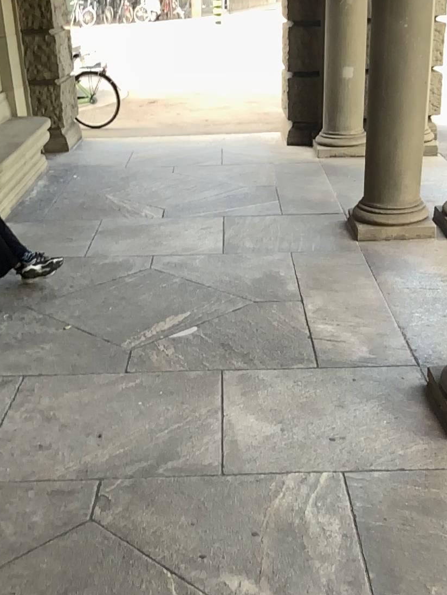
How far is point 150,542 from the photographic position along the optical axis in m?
3.04

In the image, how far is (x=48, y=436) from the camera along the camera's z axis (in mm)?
3792

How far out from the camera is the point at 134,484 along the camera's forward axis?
3.40 m

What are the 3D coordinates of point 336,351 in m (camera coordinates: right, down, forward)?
(0.60, 0.28, 4.58)

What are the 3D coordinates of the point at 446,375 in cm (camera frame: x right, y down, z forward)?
(97, 34, 373)

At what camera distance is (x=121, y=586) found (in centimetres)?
281

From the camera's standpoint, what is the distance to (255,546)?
9.85 ft

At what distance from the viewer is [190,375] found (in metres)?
4.34

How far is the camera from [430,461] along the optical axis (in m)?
3.51

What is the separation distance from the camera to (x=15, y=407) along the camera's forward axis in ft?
13.3

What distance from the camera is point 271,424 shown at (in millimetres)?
3841
